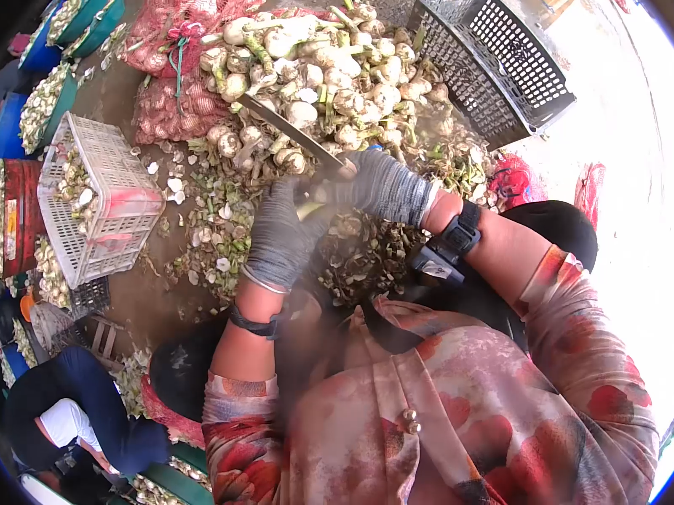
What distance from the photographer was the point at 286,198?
0.29 metres

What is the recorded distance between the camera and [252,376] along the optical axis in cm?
26.9

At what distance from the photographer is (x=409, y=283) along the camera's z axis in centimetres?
69.9

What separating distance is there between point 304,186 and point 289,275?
0.383 feet

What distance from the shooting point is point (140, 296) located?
2.460ft

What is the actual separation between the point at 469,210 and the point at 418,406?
197 mm

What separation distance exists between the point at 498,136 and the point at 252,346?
699mm

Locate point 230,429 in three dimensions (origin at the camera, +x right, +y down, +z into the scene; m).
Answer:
(-0.125, 0.206, 0.230)

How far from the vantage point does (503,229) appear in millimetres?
233

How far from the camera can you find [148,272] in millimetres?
735

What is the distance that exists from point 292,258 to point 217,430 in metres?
0.23

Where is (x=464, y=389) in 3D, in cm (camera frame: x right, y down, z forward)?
(10.4, 11.1, 17.0)

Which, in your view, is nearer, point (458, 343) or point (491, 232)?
point (458, 343)

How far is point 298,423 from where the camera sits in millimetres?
213

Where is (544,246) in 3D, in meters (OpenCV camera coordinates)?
(0.228, -0.008, 0.217)

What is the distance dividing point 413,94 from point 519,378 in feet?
1.99

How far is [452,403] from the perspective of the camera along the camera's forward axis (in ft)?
0.55

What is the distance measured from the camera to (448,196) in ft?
0.82

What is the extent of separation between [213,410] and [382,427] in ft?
0.67
